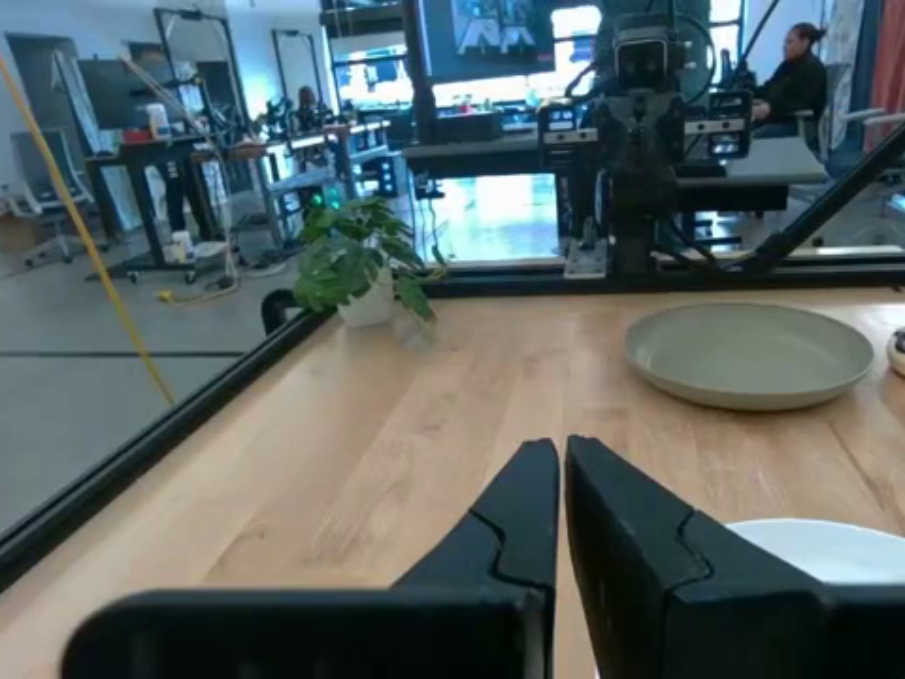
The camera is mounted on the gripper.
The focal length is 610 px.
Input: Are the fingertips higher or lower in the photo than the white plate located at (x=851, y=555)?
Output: The fingertips are higher in the photo.
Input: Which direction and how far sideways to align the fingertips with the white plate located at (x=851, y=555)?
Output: About 166 millimeters right.
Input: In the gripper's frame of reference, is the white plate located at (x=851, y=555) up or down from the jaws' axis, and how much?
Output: Go 145 millimeters down.
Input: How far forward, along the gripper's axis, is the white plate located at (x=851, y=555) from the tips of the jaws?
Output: Around 152 millimeters to go.
